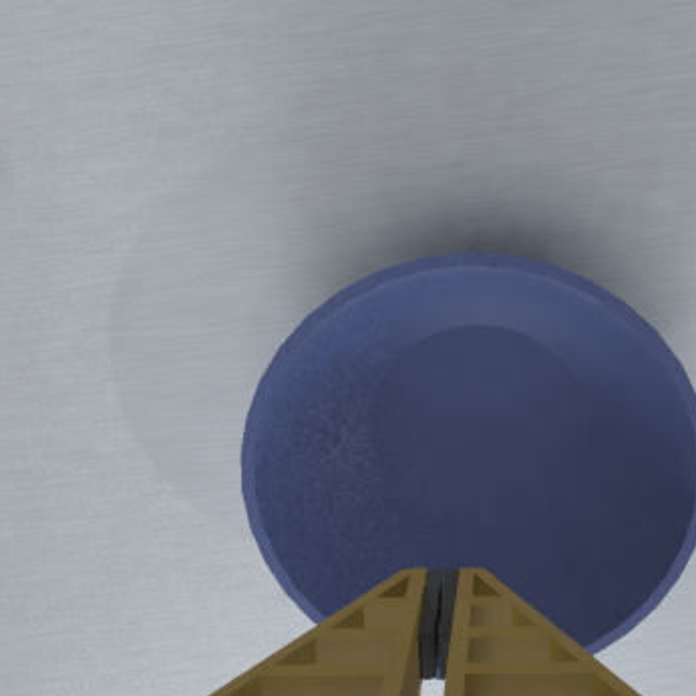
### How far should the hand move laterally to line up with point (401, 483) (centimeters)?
1.7 cm left

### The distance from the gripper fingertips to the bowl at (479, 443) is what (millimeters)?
94 mm

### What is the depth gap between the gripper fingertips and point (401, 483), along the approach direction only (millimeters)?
93 mm

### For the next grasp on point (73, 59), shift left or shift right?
Left

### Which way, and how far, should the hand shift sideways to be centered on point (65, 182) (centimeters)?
9.8 cm left

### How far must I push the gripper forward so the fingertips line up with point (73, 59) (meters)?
0.097 m

